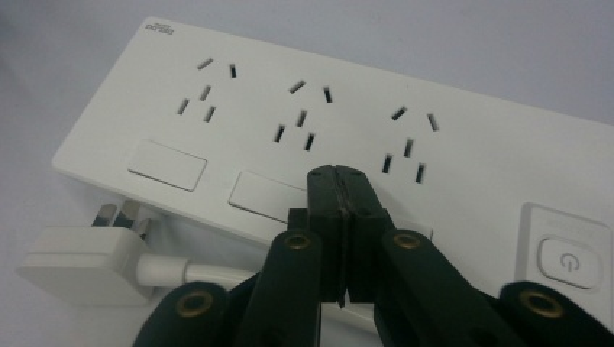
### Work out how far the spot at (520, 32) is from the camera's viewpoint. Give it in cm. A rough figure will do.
approx. 17 cm

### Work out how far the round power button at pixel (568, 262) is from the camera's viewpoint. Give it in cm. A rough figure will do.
approx. 10 cm

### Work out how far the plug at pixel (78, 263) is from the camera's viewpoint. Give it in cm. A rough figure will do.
approx. 10 cm

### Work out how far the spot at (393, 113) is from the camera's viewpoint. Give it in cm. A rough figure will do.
approx. 13 cm

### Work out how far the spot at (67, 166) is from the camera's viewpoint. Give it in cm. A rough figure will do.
approx. 13 cm

